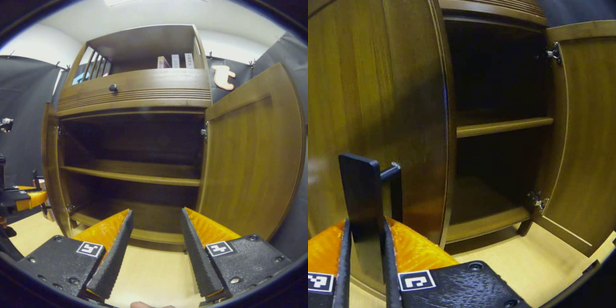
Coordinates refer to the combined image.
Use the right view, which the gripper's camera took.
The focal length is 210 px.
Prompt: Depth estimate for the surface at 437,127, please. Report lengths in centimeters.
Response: 12.5 centimeters

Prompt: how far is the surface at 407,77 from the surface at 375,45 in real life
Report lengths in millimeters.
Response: 38 millimeters

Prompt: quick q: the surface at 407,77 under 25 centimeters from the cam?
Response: yes

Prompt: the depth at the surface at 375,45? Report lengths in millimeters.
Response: 114 millimeters

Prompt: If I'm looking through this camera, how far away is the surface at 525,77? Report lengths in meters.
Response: 0.462 meters

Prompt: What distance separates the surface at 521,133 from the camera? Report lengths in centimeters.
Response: 54.8 centimeters

